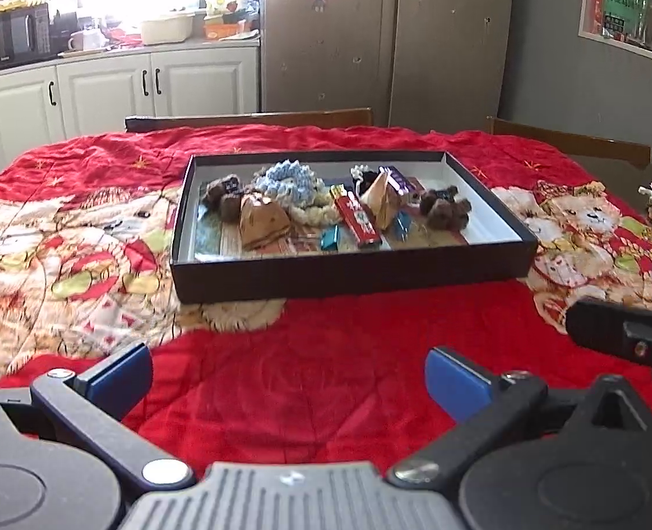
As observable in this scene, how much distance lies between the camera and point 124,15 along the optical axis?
1.709m

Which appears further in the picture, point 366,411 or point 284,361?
point 284,361

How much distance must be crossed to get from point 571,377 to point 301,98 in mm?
1362

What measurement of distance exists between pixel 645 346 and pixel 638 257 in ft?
1.400

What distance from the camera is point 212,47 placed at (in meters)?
1.592

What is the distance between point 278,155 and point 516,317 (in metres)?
0.321

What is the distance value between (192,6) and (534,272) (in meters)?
2.026

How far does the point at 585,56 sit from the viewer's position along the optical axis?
1.107 m

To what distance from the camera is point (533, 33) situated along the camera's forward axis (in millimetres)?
1329

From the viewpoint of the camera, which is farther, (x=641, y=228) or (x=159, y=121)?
(x=159, y=121)

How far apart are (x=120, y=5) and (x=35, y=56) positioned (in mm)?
555

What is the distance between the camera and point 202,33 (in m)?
1.668

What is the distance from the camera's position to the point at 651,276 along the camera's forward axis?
1.297 ft

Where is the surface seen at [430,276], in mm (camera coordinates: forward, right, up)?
(360, 89, -10)

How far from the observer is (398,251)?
339mm

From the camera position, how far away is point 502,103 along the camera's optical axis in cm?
160.8

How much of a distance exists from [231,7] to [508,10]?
1196 mm

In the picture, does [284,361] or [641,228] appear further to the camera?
[641,228]

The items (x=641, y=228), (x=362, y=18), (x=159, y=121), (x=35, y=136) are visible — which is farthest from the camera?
(x=35, y=136)

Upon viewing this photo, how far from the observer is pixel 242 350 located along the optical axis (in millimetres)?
296

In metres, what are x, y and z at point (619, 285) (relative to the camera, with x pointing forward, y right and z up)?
(0.381, 0.312, -0.025)

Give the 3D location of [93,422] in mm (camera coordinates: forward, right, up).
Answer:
(75, -46, -33)

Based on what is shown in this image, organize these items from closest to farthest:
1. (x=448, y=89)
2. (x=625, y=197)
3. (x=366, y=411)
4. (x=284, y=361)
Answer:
1. (x=366, y=411)
2. (x=284, y=361)
3. (x=625, y=197)
4. (x=448, y=89)
